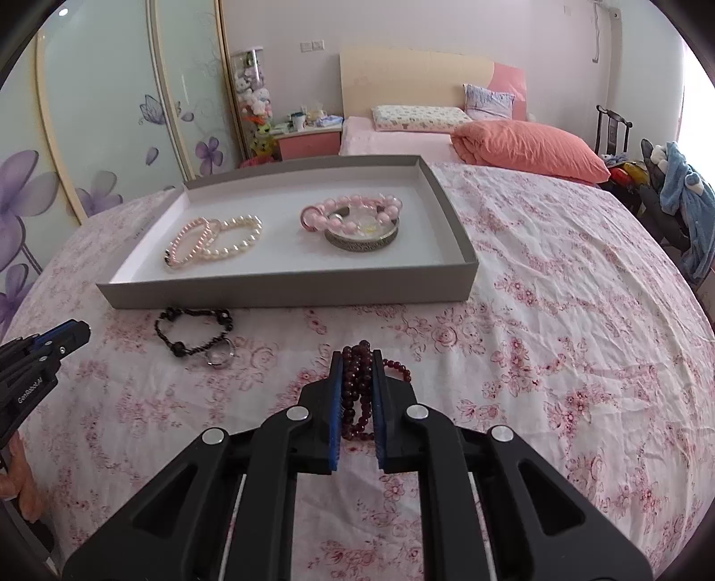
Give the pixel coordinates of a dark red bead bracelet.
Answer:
(358, 385)

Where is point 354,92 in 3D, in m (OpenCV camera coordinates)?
(-0.018, -1.471, 1.667)

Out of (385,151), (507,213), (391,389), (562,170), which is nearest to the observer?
(391,389)

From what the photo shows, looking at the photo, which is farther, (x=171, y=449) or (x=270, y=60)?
(x=270, y=60)

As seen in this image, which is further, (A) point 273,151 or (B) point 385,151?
(A) point 273,151

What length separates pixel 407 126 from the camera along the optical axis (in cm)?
147.9

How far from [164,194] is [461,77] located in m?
2.161

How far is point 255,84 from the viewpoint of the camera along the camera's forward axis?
4.892 ft

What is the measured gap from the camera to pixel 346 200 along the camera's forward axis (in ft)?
0.876

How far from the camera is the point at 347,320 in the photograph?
180 mm

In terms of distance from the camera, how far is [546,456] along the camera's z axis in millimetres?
102

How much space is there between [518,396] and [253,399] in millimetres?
153

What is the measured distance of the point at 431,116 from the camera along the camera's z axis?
1.480 metres

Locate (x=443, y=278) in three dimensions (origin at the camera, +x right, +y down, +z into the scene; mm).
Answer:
(54, -8, 167)

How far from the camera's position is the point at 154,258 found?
24.8 cm

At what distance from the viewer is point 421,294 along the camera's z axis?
178 millimetres

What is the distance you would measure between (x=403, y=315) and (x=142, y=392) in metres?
0.195

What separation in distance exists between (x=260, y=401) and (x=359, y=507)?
80 mm
